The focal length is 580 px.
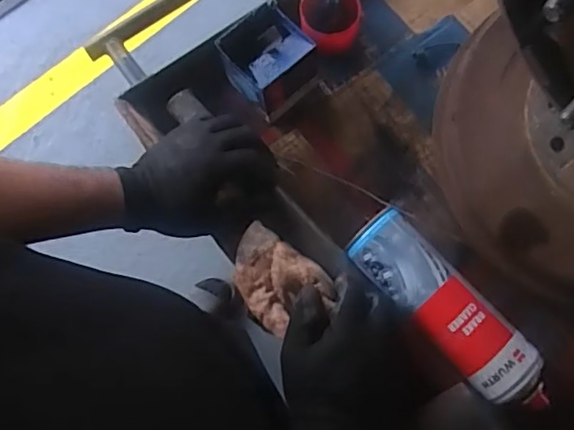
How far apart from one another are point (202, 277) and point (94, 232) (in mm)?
108

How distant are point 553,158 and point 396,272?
17.5 cm

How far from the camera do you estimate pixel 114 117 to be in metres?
1.531

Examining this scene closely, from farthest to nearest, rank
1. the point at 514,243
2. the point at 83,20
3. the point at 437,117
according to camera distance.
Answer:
the point at 83,20 > the point at 437,117 > the point at 514,243

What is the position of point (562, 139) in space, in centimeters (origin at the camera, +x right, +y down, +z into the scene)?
(25.2, -7.0, 51.7)

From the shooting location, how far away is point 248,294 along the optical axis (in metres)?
0.541

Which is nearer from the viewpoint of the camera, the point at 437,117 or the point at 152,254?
the point at 152,254

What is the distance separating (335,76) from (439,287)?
270 millimetres

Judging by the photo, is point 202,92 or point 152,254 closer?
point 152,254

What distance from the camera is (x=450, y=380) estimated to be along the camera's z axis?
523mm

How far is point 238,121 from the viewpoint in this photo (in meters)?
0.568

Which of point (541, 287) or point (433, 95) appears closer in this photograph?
point (541, 287)

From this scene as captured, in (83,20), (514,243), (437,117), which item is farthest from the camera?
(83,20)

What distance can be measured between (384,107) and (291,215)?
0.171 metres

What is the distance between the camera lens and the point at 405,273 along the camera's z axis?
0.534 metres

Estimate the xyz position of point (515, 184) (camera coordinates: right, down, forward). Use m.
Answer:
(0.210, -0.029, 0.521)

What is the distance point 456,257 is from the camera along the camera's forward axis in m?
0.585

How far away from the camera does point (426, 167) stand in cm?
62.5

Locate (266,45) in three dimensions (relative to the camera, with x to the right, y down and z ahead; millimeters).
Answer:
(-19, -172, 578)

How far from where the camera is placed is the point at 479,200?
54.1 cm

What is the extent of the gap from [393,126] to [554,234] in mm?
208

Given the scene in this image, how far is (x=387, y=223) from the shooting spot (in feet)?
1.798

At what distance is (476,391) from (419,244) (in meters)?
0.139
